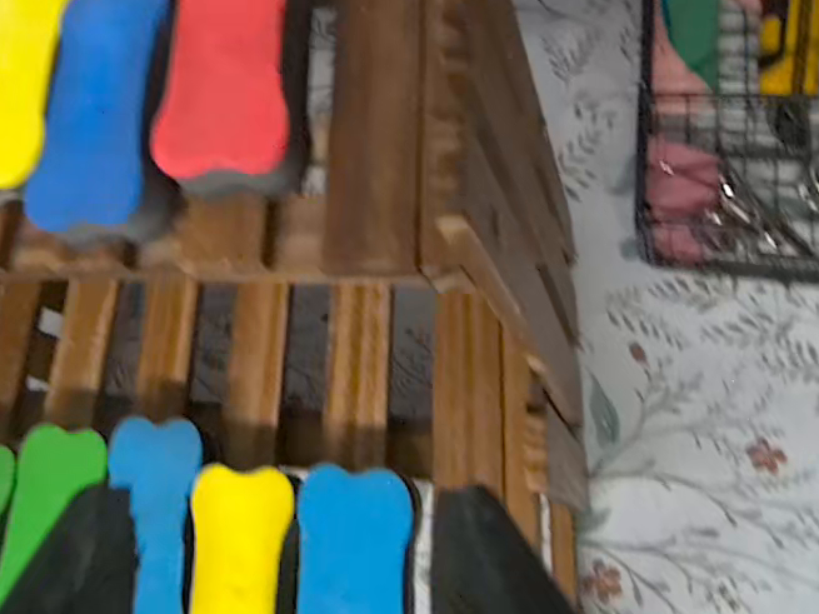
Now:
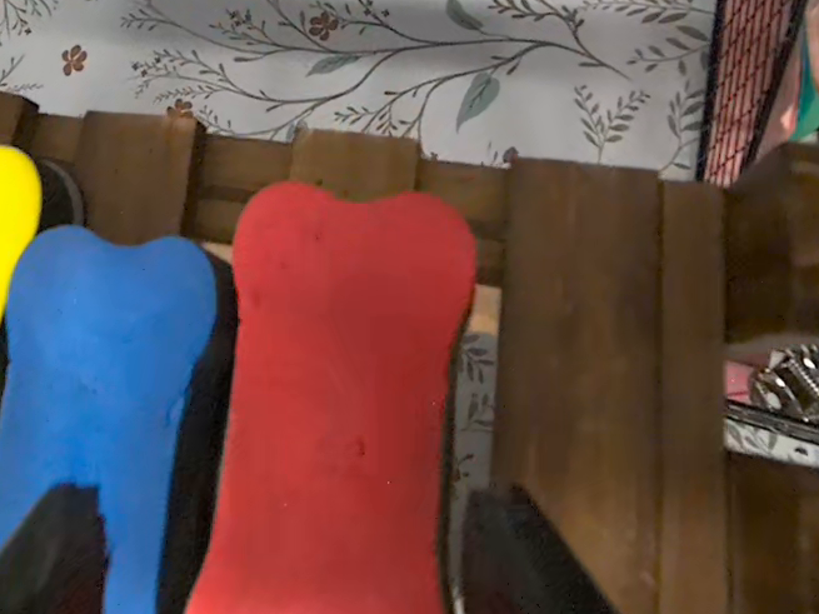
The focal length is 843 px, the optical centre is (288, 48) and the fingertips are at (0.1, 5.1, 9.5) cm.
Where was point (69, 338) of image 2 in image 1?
[92, 31]
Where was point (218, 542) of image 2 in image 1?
[169, 93]
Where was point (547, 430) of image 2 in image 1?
[360, 39]
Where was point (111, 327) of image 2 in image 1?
[113, 17]
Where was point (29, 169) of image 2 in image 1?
out of view
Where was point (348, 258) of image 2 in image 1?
out of view
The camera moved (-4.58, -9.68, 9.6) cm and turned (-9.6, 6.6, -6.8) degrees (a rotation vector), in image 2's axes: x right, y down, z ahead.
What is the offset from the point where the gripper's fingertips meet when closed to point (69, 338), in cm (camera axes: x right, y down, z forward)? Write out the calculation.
Match in image 1: (92, 31)
Lens distortion: small
Corrected for the turn = (92, 31) rotated by (9.6, -6.6, 6.8) degrees = (-7, -146)
Disparity in y = -146 - 338 = -484 px
Pixels from centre = -146 - 48 = -194 px
Depth = (focal length * move down - pixels from centre * move ahead) / disparity = (843 * (-9.68) - (-194) * 9.6) / (-484) = (-8160.24 - (-1862.4)) / (-484) = -6297.84 / (-484) = 13.0 cm
Right of the camera: about -3.4 cm
Down from the camera: about 4.2 cm
Offset = (right, down, depth) - fingertips = (-3.4, 4.2, 13.0) - (0.1, 5.1, 9.5) = (-3.5, -0.9, 3.5) cm
Is that point where the fingertips would close? no
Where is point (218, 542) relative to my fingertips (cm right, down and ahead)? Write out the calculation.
Match in image 1: (169, 93)
Lens distortion: small
Corrected for the turn = (169, 93) rotated by (9.6, -6.6, 6.8) degrees = (71, -70)
Disparity in y = -70 - 542 = -612 px
Pixels from centre = -70 - 48 = -118 px
Depth = (focal length * move down - pixels from centre * move ahead) / disparity = (843 * (-9.68) - (-118) * 9.6) / (-612) = (-8160.24 - (-1132.8)) / (-612) = -7027.44 / (-612) = 11.5 cm
Right of the camera: about -1.0 cm
Down from the camera: about 6.3 cm
Offset = (right, down, depth) - fingertips = (-1.0, 6.3, 11.5) - (0.1, 5.1, 9.5) = (-1.1, 1.2, 2.0) cm
Is that point where the fingertips would close? no
